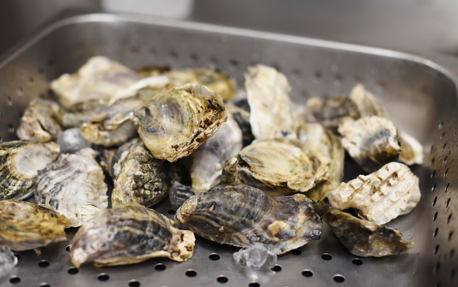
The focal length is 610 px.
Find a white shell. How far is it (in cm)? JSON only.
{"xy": [379, 193], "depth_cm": 45.9}
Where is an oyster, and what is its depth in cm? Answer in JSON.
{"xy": [250, 217], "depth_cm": 42.3}
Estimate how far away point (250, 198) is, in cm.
42.6
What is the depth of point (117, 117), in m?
0.492
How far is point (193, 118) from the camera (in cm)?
44.6
